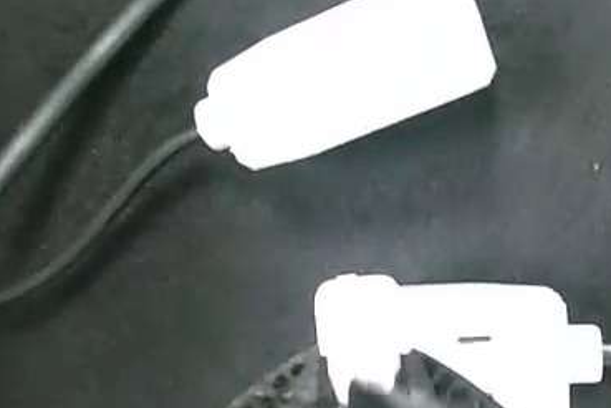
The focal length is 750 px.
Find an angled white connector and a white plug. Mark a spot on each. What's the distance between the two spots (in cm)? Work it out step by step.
Angled white connector: pixel (507, 337), depth ≈ 13.8 cm
White plug: pixel (404, 48), depth ≈ 12.7 cm
Difference in the image plane ≈ 5.3 cm
Depth difference = 13.8 - 12.7 = 1.1 cm
Total distance = √(difference in the image plane² + depth difference²) = √(5.3² + 1.1²) = 5.4 cm
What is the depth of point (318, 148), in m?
0.136
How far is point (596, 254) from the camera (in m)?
0.159
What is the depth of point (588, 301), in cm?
16.1
